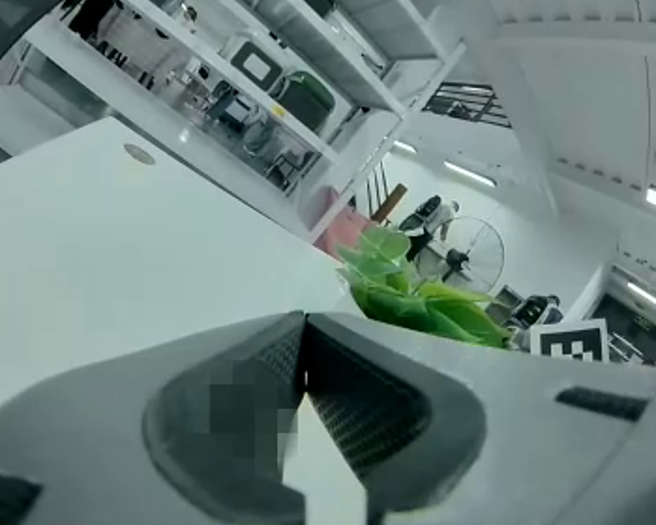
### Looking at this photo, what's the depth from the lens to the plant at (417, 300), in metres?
Estimated at 0.226 metres.

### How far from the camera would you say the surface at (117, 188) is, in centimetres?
I'd say 27.6 centimetres.

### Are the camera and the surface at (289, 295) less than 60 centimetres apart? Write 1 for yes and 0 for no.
1

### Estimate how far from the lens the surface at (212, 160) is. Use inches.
Estimated at 49.4 inches.

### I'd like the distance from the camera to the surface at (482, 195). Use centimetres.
Maybe 463.0 centimetres.

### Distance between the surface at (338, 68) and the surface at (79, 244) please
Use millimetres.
About 1527 millimetres, straight-line.

